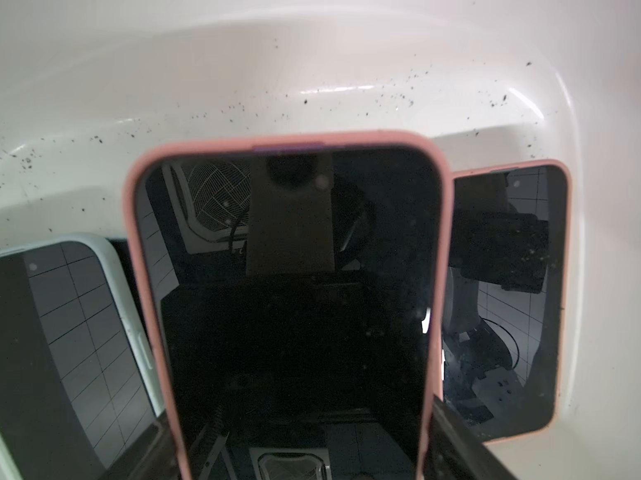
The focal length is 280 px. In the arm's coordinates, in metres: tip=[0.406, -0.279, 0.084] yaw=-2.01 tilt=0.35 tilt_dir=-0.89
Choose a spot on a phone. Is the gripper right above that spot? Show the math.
Phone: at (37, 305)
Spot straight below the gripper: (277, 327)
Gap right in the image ~ -0.105 m
Gap up in the image ~ 0.024 m
Image right, in the arm's axes = (cos(yaw), sin(yaw)) = (cos(-2.01), sin(-2.01)) = (-0.425, -0.905)
Image up, in the arm's axes = (-sin(yaw), cos(yaw)) = (0.905, -0.425)
Move = gap right * image right + gap up * image up = -0.105 * (-0.425, -0.905) + 0.024 * (0.905, -0.425) = (0.066, 0.085) m
Target = tip + move = (0.406, -0.279) + (0.066, 0.085) = (0.472, -0.194) m
Distance to move = sqrt(0.066**2 + 0.085**2) = 0.108 m
Lined up (within 0.02 m)? 0.108 >= 0.02, so no
